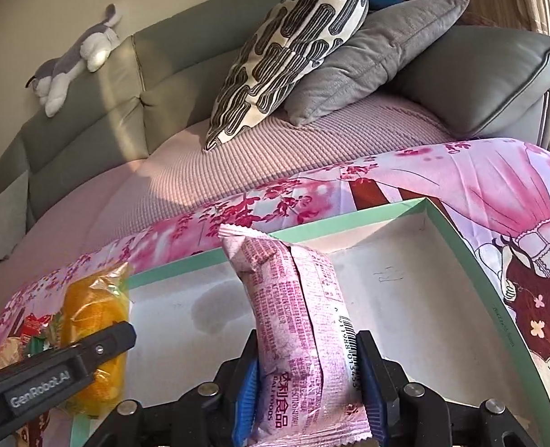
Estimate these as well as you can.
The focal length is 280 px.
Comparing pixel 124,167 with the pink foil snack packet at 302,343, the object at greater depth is pixel 124,167.
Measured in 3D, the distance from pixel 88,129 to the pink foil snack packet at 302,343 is 118.0 cm.
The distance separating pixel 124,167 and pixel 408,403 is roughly 102.4 cm.
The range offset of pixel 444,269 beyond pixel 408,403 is 10.5 cm.
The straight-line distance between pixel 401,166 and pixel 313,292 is 23.2 cm.
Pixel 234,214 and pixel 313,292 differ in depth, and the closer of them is pixel 313,292.
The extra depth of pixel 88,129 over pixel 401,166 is 60.3 cm.
